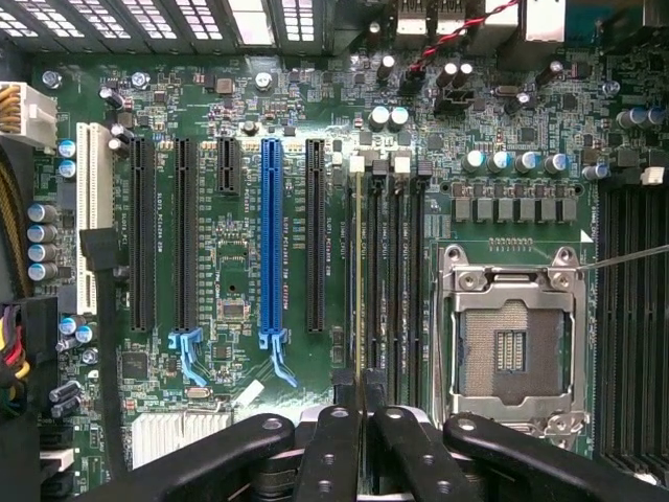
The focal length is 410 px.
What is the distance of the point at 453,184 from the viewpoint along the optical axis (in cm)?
19.9

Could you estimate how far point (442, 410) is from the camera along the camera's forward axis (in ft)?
0.650

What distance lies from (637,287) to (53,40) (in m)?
0.299

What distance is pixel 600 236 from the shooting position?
0.662ft

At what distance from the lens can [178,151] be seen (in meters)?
0.189

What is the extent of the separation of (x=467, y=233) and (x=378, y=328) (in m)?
0.063

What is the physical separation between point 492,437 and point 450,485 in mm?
26

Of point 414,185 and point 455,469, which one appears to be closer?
point 455,469

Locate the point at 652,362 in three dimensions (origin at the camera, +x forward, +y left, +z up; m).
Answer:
(0.201, -0.158, -0.053)

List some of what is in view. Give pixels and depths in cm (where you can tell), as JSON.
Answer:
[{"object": "empty processor socket", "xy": [510, 339], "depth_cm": 19.9}, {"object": "ram", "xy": [360, 271]}]

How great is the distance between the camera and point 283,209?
0.198 meters

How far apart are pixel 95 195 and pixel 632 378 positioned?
26.9cm

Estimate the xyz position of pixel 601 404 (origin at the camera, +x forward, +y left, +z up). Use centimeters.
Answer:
(20.1, -13.3, -7.3)

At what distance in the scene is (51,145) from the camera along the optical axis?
191 millimetres

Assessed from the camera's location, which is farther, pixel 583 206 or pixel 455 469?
pixel 583 206

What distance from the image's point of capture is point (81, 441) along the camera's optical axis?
0.648 feet

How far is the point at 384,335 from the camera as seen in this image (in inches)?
7.79

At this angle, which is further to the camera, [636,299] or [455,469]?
[636,299]
